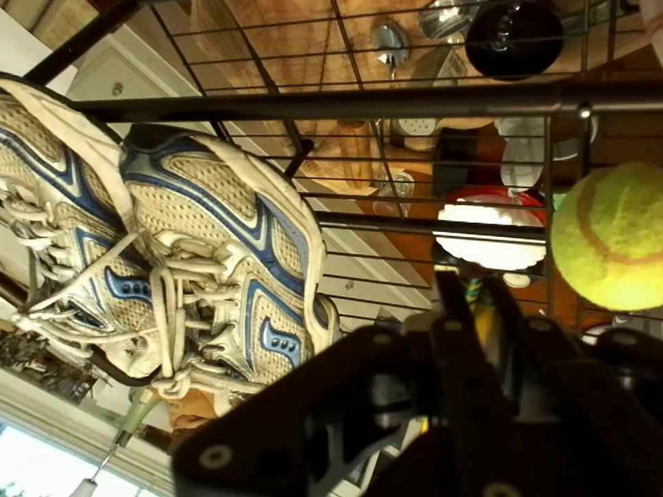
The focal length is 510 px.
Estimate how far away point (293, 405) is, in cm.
9.6
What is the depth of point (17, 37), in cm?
131.2
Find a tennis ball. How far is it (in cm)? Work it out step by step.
Pixel: (630, 238)
Opposite edges: (614, 166), (649, 308)
Apparent size = √((649 − 614)² + (308 − 166)²) = 146 px
True size ≈ 6.0 cm
Distance from the camera = focal length × true size ÷ apparent size = 510 × 6.0 ÷ 146 = 21.0 cm
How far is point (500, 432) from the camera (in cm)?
8.2
